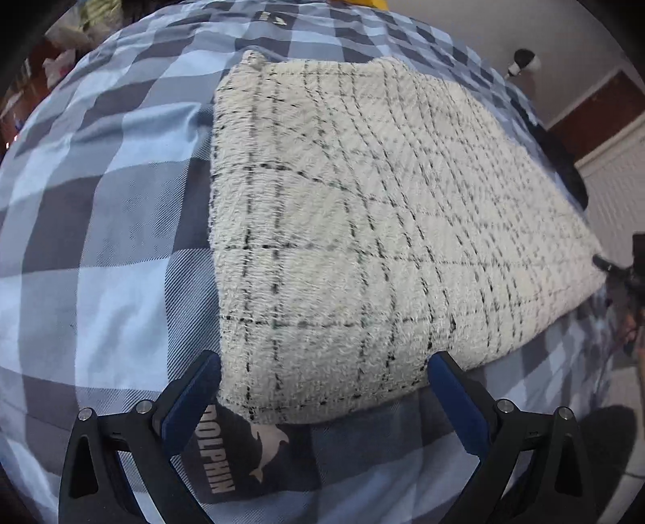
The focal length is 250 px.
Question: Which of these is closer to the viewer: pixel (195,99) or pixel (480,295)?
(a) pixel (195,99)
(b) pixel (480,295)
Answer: (b)

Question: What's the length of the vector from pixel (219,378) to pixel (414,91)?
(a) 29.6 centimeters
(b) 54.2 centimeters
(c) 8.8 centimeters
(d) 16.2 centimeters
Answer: (a)

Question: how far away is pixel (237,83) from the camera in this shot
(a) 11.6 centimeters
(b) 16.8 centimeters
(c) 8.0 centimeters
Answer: (a)

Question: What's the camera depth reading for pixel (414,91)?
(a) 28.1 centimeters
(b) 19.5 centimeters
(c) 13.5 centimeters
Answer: (b)

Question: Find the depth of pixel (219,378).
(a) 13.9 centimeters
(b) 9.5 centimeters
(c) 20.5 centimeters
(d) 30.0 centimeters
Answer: (b)

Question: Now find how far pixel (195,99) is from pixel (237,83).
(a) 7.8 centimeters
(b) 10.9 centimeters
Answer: (a)

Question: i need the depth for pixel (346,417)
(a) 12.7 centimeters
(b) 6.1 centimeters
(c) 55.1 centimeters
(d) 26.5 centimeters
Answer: (a)

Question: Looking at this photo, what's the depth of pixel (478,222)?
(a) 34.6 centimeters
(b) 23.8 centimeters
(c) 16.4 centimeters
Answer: (c)

